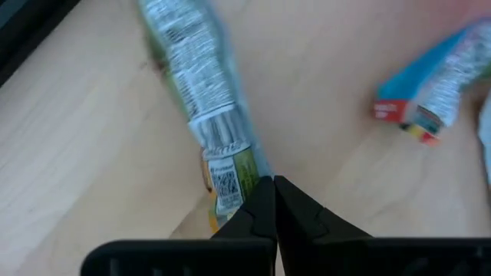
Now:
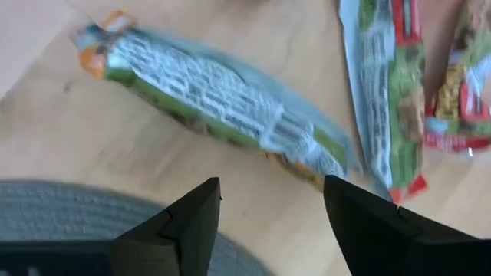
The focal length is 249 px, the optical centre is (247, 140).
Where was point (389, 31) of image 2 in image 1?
out of view
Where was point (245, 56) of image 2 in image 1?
[383, 177]
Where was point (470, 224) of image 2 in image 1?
out of view
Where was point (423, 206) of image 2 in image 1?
out of view
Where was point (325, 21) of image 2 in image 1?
[461, 140]
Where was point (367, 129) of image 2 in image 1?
out of view
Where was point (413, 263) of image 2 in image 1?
on the gripper
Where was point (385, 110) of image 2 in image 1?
out of view
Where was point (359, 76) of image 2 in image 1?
out of view
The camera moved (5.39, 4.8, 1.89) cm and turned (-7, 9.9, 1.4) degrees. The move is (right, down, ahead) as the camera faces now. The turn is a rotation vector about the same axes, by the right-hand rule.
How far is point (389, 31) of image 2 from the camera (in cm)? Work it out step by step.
Same point in image 1: out of view, so can't triangulate
Depth by eye ≈ 13.1 cm
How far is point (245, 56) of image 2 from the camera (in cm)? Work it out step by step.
Same point in image 1: (383, 177)
Lens distortion: small
With the camera's turn undone = (383, 177) rotated by (7, -9.9, -1.4) degrees = (331, 142)
Shift in x = 331 - 245 = 86 px
Pixels from centre = 331 - 247 = 84 px
Depth = (focal length * move right - pixels from centre * move ahead) / shift = (249 * 5.39 - 84 * 1.89) / 86 = (1342.11 - 158.76) / 86 = 1183.35 / 86 = 13.8 cm
